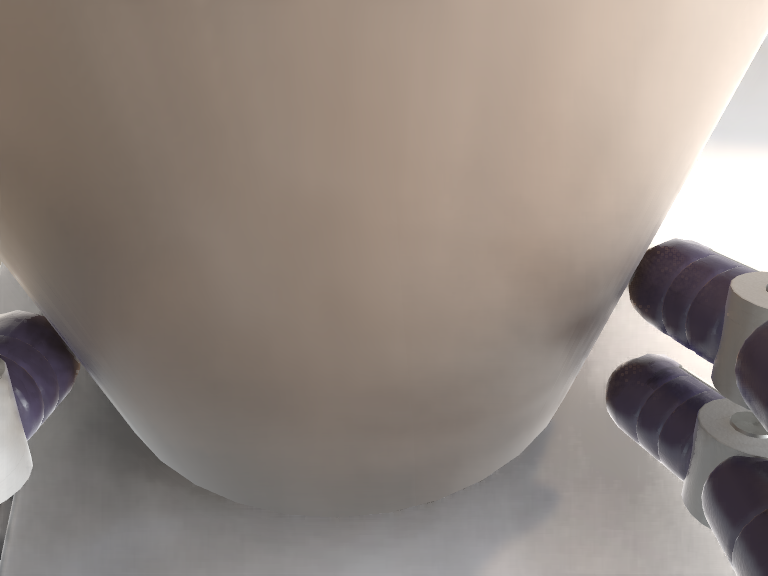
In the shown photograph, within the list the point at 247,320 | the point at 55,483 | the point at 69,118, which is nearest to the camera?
the point at 69,118

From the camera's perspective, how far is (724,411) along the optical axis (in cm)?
11.3

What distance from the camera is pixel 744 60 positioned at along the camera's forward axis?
0.268 feet

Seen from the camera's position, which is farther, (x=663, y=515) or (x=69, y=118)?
(x=663, y=515)

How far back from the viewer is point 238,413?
10.1cm

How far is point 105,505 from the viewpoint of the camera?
133mm

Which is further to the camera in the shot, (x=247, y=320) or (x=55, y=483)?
(x=55, y=483)

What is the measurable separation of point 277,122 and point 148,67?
1.1 cm

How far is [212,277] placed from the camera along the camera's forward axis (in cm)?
7.6

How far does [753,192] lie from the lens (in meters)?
0.207

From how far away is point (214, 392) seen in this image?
0.321 ft

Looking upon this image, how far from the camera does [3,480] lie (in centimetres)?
10.3

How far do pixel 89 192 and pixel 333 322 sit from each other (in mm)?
30

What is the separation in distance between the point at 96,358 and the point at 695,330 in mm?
92

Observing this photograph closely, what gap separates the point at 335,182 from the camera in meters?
0.065

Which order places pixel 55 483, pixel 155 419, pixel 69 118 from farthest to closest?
pixel 55 483
pixel 155 419
pixel 69 118

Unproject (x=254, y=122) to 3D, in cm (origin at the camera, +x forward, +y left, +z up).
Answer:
(5.9, 1.1, 1.4)

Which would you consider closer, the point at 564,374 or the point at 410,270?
the point at 410,270

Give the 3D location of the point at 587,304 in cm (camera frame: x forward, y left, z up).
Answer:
(10.2, -3.0, -0.2)

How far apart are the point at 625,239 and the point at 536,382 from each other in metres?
0.031

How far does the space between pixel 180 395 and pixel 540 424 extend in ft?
0.233

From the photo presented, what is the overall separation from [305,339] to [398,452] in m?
0.036

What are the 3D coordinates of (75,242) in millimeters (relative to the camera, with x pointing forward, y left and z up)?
(78, 34, 5)
